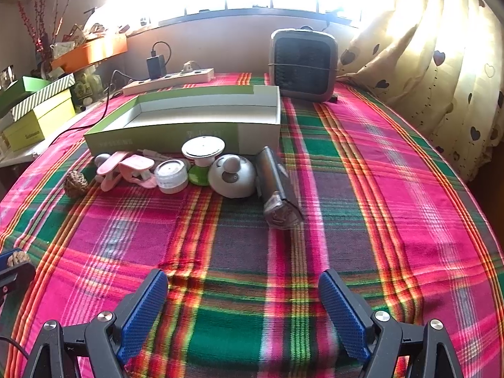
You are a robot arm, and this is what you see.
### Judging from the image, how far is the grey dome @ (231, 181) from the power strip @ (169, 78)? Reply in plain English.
The real-world distance between the grey dome and the power strip is approximately 464 mm.

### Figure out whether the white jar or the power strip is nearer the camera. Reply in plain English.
Of the power strip and the white jar, nearest the camera position is the white jar.

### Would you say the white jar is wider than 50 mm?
no

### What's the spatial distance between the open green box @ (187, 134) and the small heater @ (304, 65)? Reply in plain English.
The open green box and the small heater sit about 239 mm from each other.

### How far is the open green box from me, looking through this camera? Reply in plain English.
From the viewpoint of this photo, the open green box is 196 mm away.

